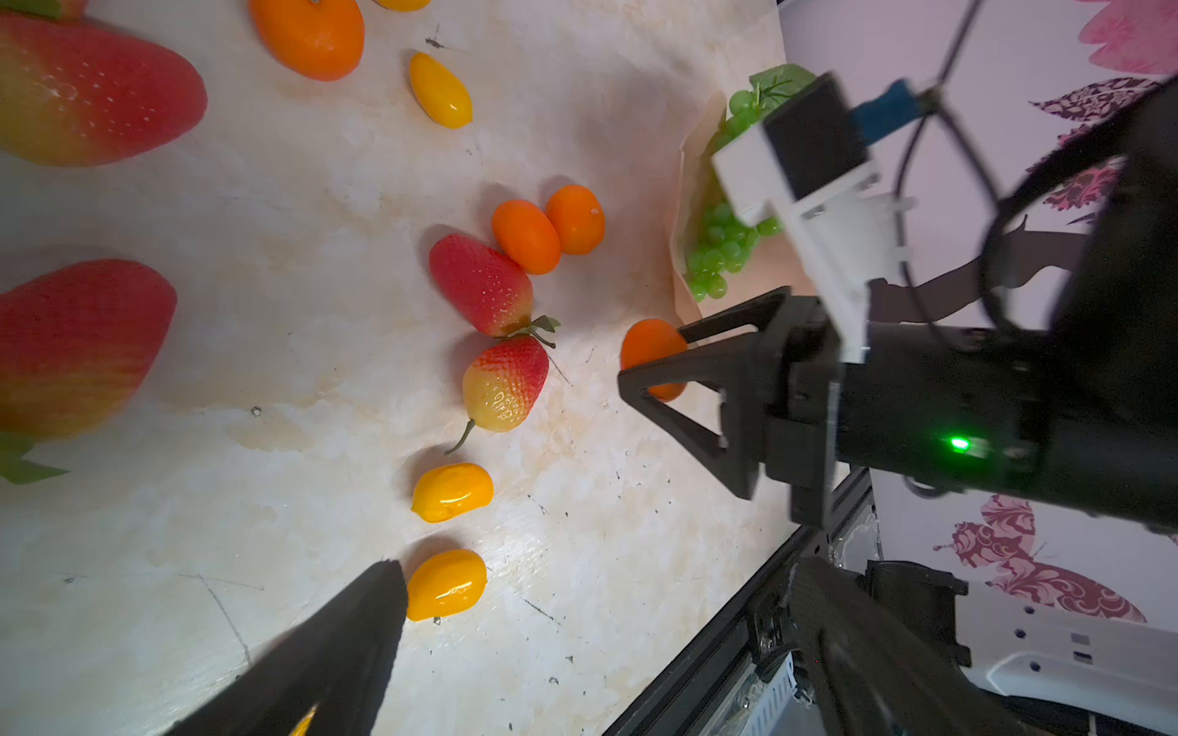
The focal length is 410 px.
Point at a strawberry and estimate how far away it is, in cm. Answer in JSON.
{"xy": [505, 376], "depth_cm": 20.9}
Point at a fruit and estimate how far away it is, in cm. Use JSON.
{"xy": [313, 32], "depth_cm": 17.1}
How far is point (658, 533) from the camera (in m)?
0.320
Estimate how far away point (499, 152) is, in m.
0.257
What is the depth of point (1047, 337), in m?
0.130
